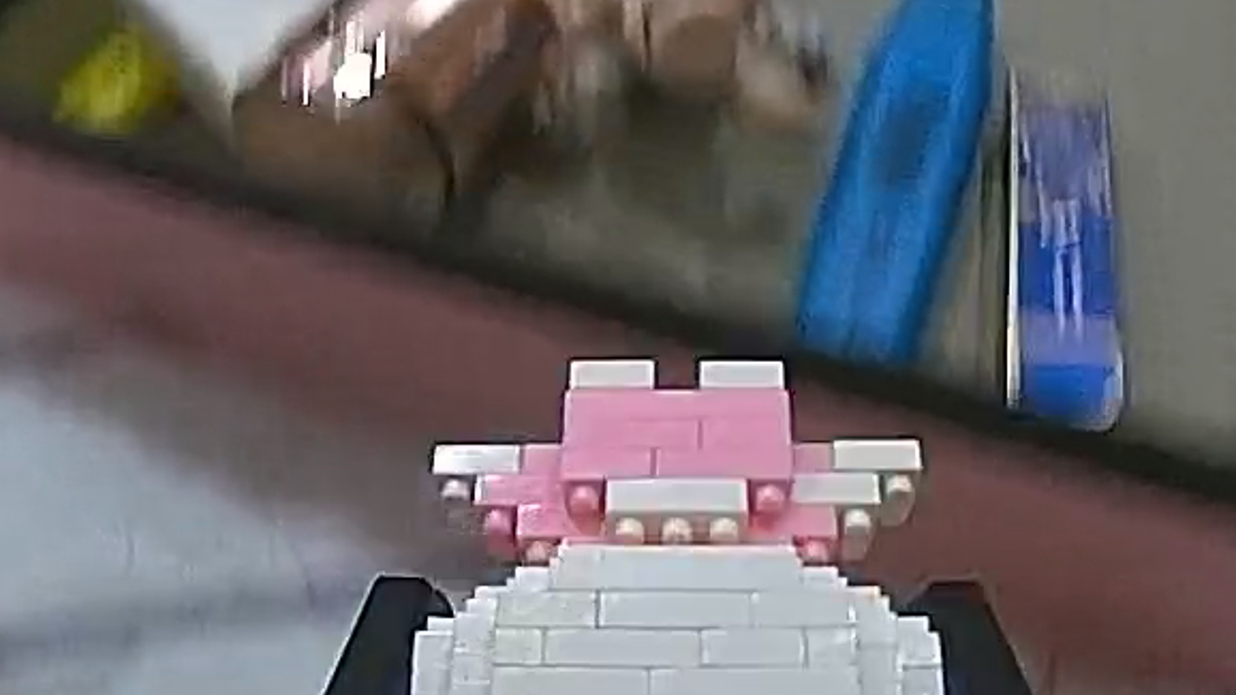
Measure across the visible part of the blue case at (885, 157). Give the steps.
True size ~ 2.6 cm
Opposite edges: (839, 143), (970, 183)
Apparent size = sqrt((970 - 839)**2 + (183 - 143)**2) = 137 px
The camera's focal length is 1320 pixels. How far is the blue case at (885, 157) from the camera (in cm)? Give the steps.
Depth = focal length * true size / apparent size = 1320 * 2.6 / 137 = 25.1 cm
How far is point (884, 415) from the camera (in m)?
0.173
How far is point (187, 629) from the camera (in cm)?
21.2
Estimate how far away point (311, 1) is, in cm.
27.4
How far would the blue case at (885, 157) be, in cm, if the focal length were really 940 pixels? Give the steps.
Depth = focal length * true size / apparent size = 940 * 2.6 / 137 = 17.8 cm
